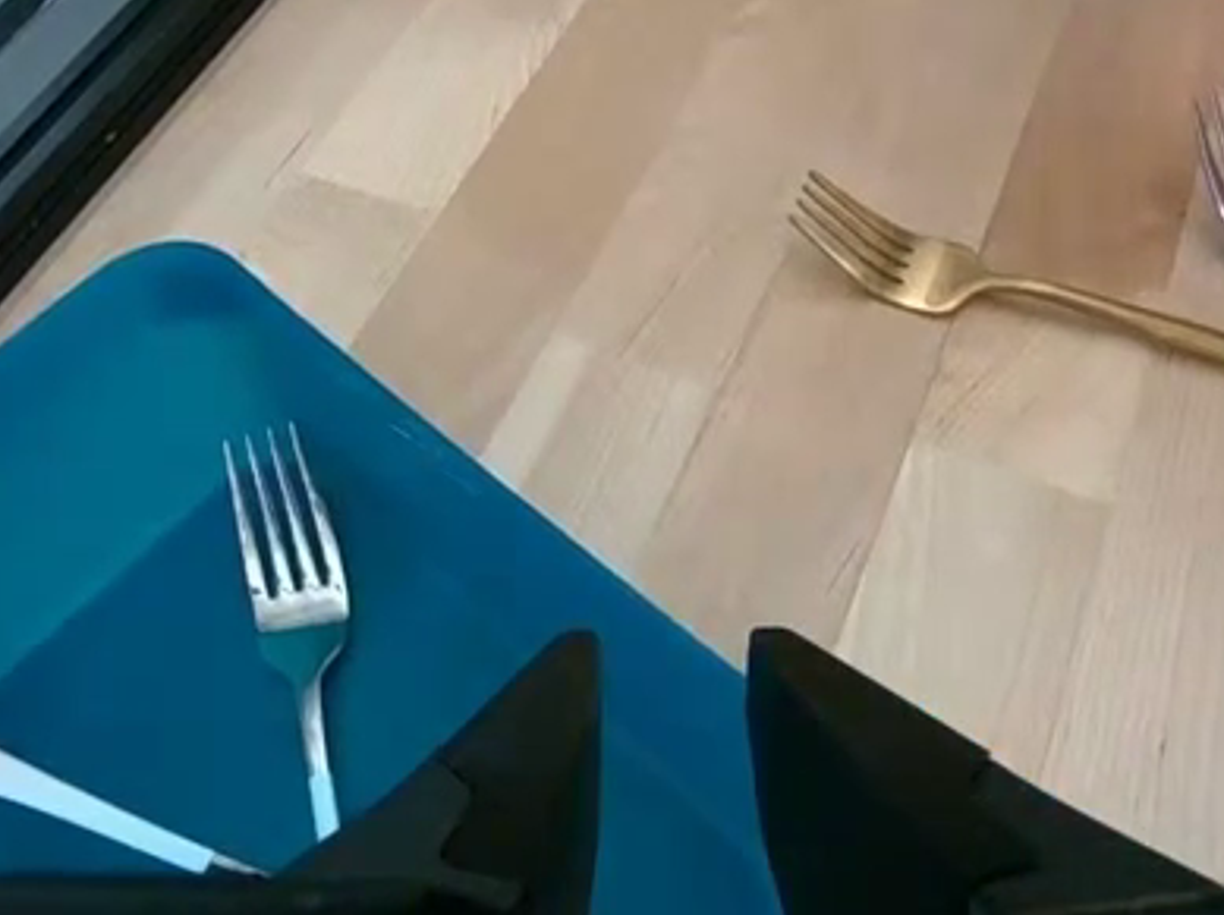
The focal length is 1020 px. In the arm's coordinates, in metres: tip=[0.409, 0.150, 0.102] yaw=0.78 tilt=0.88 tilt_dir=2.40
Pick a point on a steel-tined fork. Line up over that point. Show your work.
Steel-tined fork: at (291, 548)
Spot straight below the gripper: (658, 862)
Offset right in the picture: about -0.082 m
Offset up in the picture: about 0.068 m
Picture right, in the arm's axes = (cos(yaw), sin(yaw)) = (cos(0.78), sin(0.78)) = (0.711, 0.703)
Picture up, in the arm's axes = (-sin(yaw), cos(yaw)) = (-0.703, 0.711)
Move = offset right * picture right + offset up * picture up = -0.082 * (0.711, 0.703) + 0.068 * (-0.703, 0.711) = (-0.106, -0.009) m
Goal = tip + move = (0.409, 0.150) + (-0.106, -0.009) = (0.303, 0.141) m
Length of the move = sqrt((-0.106)^2 + (-0.009)^2) = 0.106 m
Lined up already (within 0.02 m)? 0.106 >= 0.02, so no
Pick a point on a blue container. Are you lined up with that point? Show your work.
Blue container: at (4, 561)
Spot straight below the gripper: (658, 862)
Offset right in the picture: about -0.137 m
Offset up in the picture: about 0.057 m
Picture right, in the arm's axes = (cos(yaw), sin(yaw)) = (cos(0.78), sin(0.78)) = (0.711, 0.703)
Picture up, in the arm's axes = (-sin(yaw), cos(yaw)) = (-0.703, 0.711)
Move = offset right * picture right + offset up * picture up = -0.137 * (0.711, 0.703) + 0.057 * (-0.703, 0.711) = (-0.137, -0.056) m
Goal = tip + move = (0.409, 0.150) + (-0.137, -0.056) = (0.272, 0.094) m
Length of the move = sqrt((-0.137)^2 + (-0.056)^2) = 0.148 m
Lined up (within 0.02 m)? 0.148 >= 0.02, so no
